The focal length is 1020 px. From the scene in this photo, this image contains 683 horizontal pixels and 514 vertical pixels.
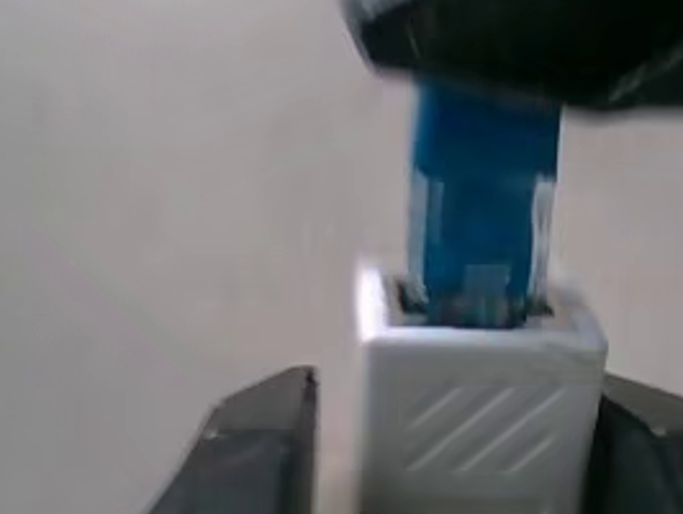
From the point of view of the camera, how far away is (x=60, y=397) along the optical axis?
0.354 feet

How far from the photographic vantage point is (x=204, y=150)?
0.416ft

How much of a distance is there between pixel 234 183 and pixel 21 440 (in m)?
0.039

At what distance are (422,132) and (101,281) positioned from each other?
0.049 metres

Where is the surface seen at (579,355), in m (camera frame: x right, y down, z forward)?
(0.020, 0.008, 0.085)

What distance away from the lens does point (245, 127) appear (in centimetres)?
12.9

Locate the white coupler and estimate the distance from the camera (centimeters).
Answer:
[478,505], 8.9 centimeters

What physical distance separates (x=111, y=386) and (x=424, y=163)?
44 millimetres

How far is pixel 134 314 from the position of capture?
0.112m

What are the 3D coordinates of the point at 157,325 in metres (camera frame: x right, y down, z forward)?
(-0.020, 0.008, 0.110)

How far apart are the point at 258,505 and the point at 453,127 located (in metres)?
0.034

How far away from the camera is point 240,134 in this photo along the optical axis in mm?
128

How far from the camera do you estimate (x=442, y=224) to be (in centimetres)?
8.6

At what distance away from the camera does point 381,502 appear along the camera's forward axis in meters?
0.090

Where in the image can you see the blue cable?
(484,194)

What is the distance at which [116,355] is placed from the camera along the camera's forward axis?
10.9cm
